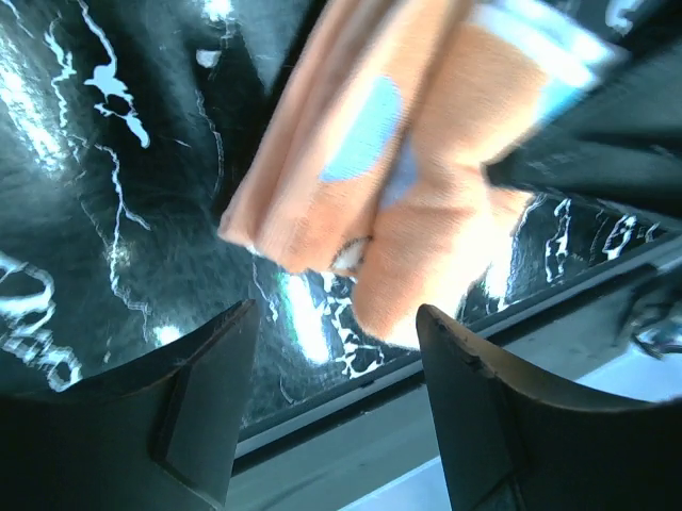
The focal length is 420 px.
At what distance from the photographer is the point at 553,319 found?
0.328 m

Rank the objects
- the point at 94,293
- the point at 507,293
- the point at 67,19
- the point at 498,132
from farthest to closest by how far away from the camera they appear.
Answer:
the point at 507,293 > the point at 94,293 > the point at 498,132 > the point at 67,19

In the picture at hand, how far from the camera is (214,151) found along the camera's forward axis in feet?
0.495

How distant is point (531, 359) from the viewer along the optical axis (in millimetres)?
345

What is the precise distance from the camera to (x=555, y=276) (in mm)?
295

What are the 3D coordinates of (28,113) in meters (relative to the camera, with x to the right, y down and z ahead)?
(-0.094, -0.044, 0.122)

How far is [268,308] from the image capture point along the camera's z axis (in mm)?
202

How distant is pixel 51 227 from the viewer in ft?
0.466

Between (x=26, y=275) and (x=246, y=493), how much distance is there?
20.9 cm

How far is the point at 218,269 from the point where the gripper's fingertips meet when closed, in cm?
6.1

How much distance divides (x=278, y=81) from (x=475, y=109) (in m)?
0.069

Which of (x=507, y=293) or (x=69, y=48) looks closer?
(x=69, y=48)

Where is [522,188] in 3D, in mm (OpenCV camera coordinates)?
(70, -27, 161)

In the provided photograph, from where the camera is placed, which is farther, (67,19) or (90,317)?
(90,317)

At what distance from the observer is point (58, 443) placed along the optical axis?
0.165 ft

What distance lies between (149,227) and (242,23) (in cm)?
7.9

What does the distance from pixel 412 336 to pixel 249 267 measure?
77 millimetres

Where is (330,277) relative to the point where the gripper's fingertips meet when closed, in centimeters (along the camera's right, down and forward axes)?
(-0.4, -1.0, 5.8)

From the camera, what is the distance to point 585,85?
129mm

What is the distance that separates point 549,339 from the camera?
34.0cm

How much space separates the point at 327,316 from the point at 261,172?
0.313ft

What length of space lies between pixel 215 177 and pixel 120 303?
67 mm

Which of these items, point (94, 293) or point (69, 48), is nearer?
point (69, 48)

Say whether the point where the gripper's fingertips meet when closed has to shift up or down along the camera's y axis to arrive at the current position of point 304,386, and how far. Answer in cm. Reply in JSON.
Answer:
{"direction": "down", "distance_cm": 5.7}

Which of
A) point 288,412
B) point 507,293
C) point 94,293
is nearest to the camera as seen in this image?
point 94,293

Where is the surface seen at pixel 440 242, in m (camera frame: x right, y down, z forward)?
(0.037, -0.007, 0.157)

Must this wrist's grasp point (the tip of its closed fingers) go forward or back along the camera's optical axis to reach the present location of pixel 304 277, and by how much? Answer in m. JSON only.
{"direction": "forward", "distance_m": 0.052}
